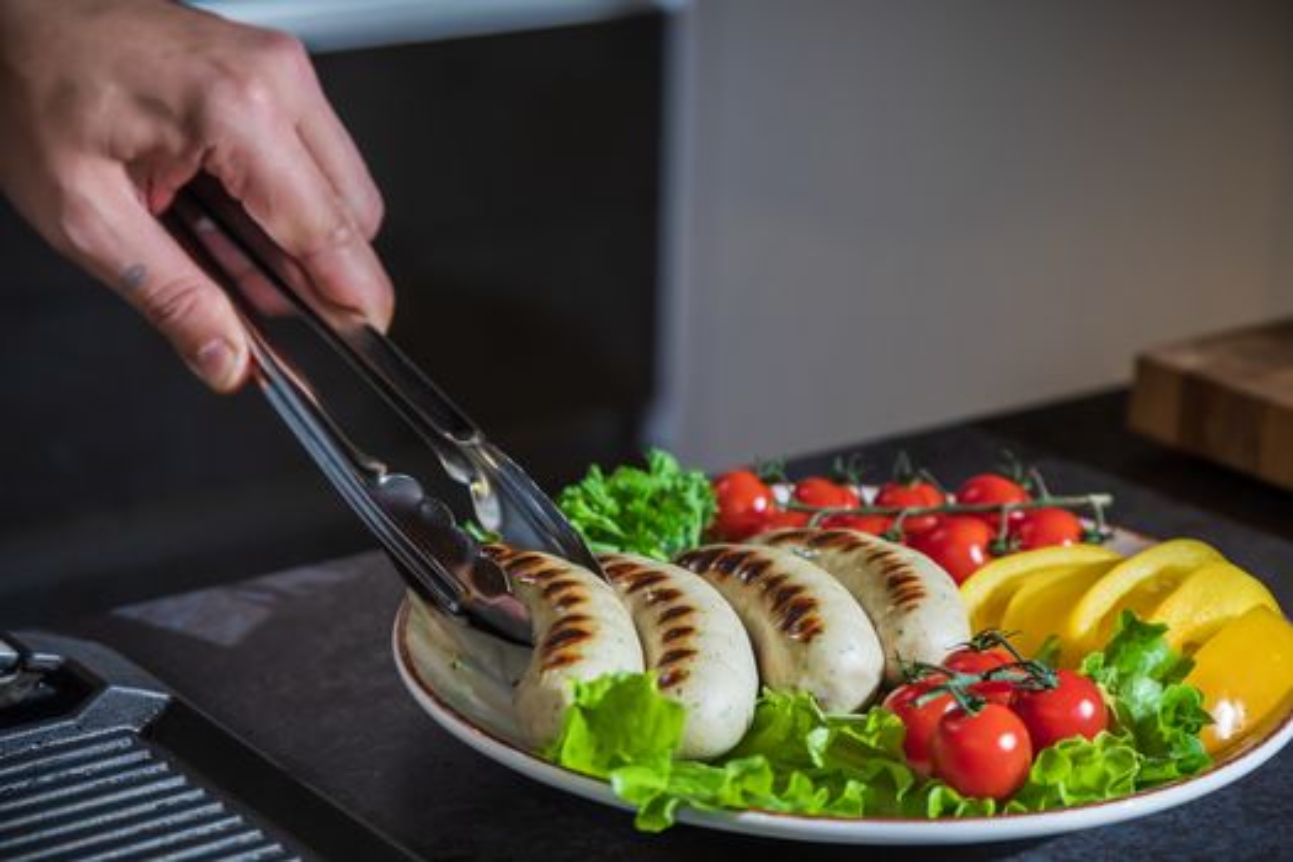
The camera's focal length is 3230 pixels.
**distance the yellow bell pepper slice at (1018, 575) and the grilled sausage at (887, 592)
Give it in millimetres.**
86

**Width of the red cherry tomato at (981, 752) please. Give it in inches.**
1.1

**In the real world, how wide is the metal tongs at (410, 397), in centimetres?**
4.3

